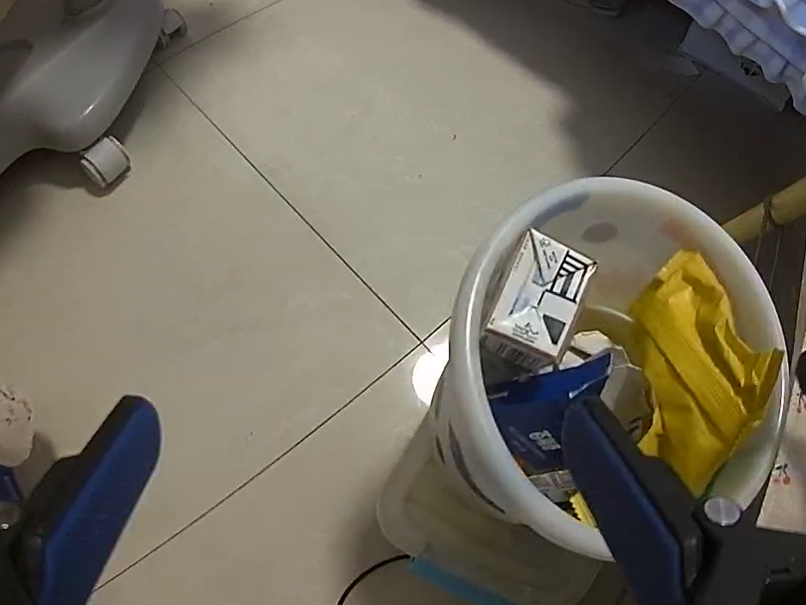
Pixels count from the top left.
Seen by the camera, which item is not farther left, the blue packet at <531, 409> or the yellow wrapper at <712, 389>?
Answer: the yellow wrapper
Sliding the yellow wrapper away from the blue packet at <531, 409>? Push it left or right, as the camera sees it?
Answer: right
